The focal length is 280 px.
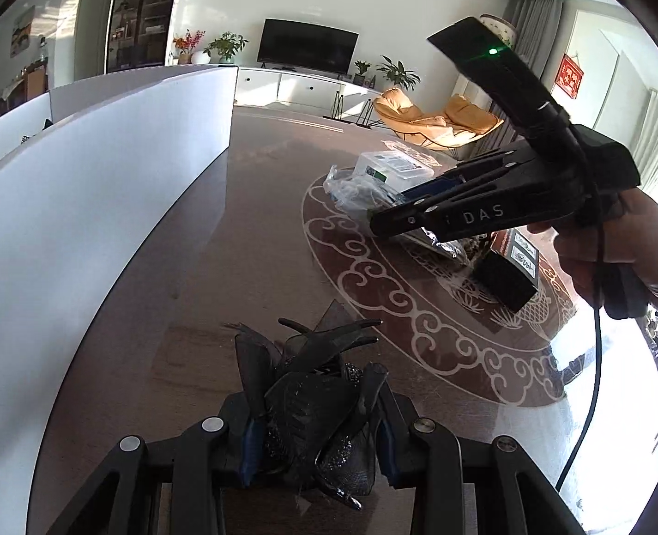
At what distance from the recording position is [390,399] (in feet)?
0.305

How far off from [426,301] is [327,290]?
0.238ft

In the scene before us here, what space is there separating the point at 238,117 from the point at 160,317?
39.0cm

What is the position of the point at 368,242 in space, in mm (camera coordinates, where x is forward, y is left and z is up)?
(223, -31, 20)

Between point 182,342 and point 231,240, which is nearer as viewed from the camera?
point 182,342

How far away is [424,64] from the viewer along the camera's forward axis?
7.002ft

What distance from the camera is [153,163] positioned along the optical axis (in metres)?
0.144

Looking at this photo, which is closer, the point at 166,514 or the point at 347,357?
the point at 166,514

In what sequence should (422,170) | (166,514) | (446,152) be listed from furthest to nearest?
(446,152), (422,170), (166,514)

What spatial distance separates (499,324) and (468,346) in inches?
1.98

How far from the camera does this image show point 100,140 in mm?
83

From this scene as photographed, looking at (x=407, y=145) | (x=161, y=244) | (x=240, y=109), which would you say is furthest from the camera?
(x=407, y=145)

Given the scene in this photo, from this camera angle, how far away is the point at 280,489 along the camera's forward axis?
0.087m

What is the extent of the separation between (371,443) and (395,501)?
0.043m

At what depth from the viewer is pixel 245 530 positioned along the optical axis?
71 millimetres

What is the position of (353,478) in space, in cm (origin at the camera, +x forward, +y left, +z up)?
(8.1, -1.0, -7.5)

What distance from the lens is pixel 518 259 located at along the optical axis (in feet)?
0.702

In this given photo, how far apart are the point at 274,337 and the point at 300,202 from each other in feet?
0.445

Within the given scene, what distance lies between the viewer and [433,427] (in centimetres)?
7.6

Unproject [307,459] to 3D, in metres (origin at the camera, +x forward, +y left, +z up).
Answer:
(0.079, 0.007, -0.064)

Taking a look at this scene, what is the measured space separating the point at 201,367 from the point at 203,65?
28.5 cm

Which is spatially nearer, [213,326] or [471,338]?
[213,326]

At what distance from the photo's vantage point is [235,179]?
9.68 inches
